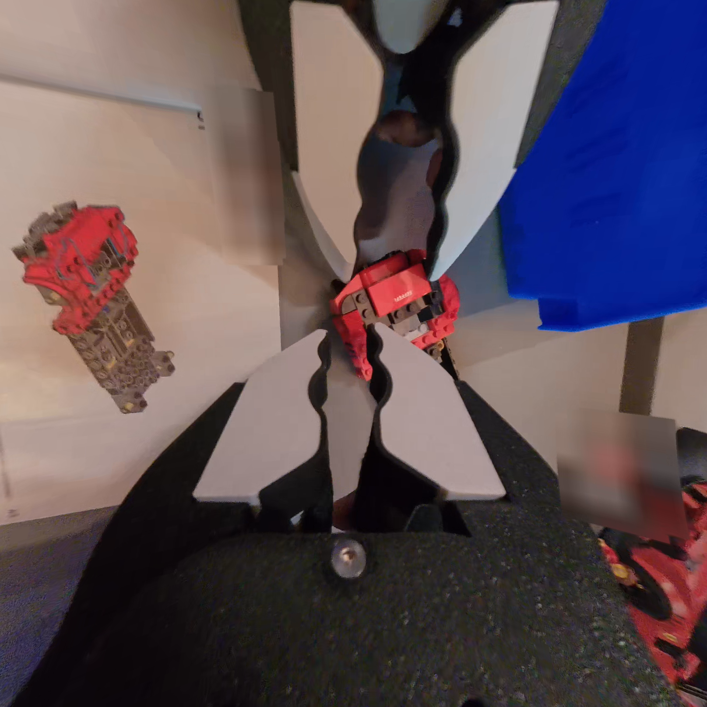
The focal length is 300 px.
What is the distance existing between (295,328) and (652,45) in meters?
0.173

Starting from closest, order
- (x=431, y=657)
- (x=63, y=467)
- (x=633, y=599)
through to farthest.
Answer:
(x=431, y=657), (x=63, y=467), (x=633, y=599)

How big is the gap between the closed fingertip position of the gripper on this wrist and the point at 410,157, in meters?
0.111

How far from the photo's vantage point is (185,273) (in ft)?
0.465

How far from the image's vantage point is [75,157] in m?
0.122

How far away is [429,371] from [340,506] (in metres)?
0.132

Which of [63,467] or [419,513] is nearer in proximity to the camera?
[419,513]

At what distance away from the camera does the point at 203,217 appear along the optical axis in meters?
0.140

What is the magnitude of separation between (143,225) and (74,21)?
74mm

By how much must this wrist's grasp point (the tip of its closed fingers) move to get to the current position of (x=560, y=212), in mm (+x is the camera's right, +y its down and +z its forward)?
(104, -60, 3)

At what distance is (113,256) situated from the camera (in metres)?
0.132

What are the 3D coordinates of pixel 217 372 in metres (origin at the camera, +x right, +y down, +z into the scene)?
(-0.070, 0.010, 0.153)

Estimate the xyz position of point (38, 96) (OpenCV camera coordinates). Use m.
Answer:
(-0.123, -0.101, 0.116)

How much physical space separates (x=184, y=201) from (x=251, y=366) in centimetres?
8.3

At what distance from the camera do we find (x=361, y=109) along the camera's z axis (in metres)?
0.094

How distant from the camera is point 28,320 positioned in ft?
0.412

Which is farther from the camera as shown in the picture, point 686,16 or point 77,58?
point 77,58

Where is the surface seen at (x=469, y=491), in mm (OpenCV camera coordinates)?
(25, 30, 64)

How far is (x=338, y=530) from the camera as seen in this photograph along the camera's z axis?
18.5 cm

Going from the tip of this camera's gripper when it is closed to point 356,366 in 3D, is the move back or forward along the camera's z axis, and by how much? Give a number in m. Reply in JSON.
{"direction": "forward", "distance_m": 0.021}

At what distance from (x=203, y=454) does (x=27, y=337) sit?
12.1 centimetres

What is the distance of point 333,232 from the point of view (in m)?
0.122

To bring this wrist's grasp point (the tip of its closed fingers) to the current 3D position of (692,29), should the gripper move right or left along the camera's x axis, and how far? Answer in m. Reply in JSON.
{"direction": "right", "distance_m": 0.104}

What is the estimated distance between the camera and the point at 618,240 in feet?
0.410

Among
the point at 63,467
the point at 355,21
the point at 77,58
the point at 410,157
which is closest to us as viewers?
the point at 355,21

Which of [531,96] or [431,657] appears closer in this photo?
[431,657]

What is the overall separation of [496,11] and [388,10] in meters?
0.036
